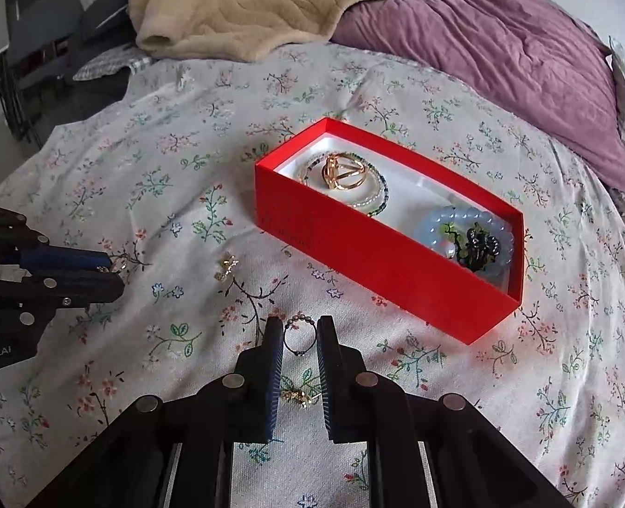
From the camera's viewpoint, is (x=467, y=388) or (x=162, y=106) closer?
(x=467, y=388)

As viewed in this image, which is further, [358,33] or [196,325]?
[358,33]

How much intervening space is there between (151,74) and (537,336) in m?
0.80

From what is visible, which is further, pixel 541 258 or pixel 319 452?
pixel 541 258

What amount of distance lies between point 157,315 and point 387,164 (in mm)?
200

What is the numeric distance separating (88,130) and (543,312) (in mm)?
636

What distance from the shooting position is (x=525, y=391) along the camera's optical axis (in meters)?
0.14

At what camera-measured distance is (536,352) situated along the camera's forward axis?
6.16 inches

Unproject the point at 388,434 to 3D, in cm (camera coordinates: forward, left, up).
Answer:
(5.4, -1.8, -4.1)

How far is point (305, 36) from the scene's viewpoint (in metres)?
0.46

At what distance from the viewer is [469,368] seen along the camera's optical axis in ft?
0.50

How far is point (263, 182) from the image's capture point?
0.18 meters

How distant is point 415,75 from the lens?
37.5 centimetres

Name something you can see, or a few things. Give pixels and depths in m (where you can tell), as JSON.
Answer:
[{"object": "small beaded ring", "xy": [299, 319]}, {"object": "red box", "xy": [380, 259], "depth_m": 0.165}, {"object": "purple pillow", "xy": [495, 50], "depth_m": 0.397}, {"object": "pale blue bracelet", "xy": [463, 228]}]

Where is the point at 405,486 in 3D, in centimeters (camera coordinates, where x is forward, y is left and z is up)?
(4.0, -1.9, -4.5)

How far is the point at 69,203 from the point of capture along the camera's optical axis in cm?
20.7

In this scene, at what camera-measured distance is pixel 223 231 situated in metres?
0.21

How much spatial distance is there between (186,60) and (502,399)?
0.71m
